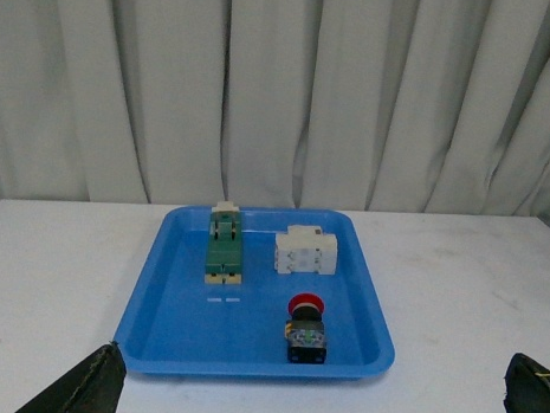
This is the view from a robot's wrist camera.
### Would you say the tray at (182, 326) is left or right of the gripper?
Pretty sure it's left.

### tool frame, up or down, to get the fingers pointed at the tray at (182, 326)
Move the gripper down.

